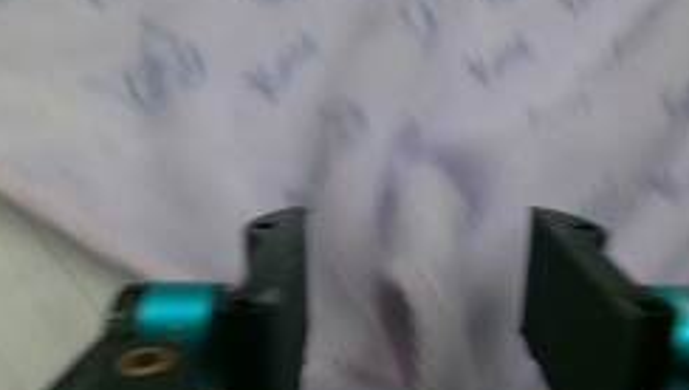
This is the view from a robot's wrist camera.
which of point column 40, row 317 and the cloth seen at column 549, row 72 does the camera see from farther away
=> The cloth seen at column 549, row 72 is farther.
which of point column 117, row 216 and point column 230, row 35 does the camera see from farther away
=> Point column 230, row 35 is farther.
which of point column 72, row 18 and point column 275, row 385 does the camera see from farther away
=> Point column 72, row 18 is farther.
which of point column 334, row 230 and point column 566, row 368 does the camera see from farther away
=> Point column 334, row 230 is farther.
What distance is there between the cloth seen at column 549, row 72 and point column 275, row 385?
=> Roughly 13.5 centimeters in a straight line.
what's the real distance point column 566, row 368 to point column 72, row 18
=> roughly 13.6 centimeters
